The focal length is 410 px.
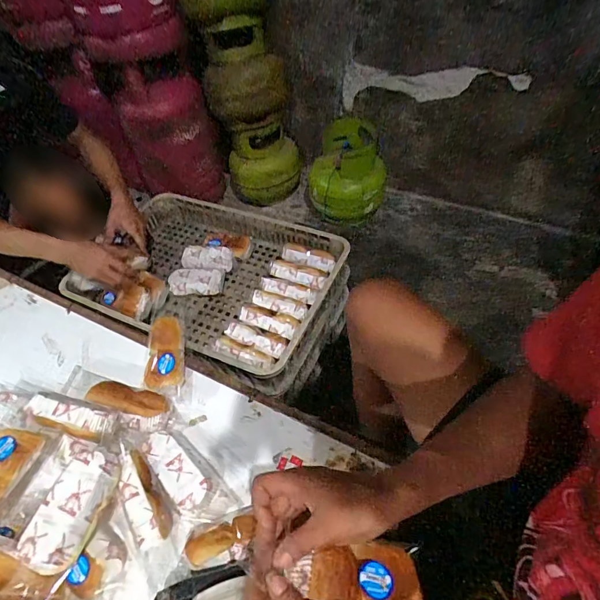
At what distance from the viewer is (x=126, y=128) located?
1422 mm

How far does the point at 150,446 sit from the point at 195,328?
360 mm

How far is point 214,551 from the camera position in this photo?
0.520 meters

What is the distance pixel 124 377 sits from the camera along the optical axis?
0.774 m

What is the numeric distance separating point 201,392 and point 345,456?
11.00 inches

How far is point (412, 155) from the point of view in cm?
130.9

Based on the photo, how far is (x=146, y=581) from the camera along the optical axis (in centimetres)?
54.5

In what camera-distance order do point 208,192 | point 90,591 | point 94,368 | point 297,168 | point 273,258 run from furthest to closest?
point 208,192
point 297,168
point 273,258
point 94,368
point 90,591

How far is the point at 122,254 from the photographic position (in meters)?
0.960

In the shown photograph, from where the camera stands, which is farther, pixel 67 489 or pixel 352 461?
pixel 352 461

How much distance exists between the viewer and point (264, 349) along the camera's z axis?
0.830 meters

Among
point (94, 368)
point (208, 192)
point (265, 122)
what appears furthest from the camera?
point (208, 192)

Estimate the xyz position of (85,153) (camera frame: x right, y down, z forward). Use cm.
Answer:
(-57.1, -38.8, 107.7)

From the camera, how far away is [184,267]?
3.467ft

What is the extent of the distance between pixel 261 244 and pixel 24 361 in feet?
1.995

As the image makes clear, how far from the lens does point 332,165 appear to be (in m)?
1.270

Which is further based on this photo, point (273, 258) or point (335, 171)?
point (335, 171)

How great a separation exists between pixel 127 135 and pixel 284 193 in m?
0.608

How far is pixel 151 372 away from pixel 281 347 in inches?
9.89

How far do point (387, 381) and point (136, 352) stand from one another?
497mm

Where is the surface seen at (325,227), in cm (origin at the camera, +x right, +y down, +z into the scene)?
(9.0, -25.4, 142.6)

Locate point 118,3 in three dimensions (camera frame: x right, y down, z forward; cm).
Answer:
(-50.9, -83.3, 113.9)

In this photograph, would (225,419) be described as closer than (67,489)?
No
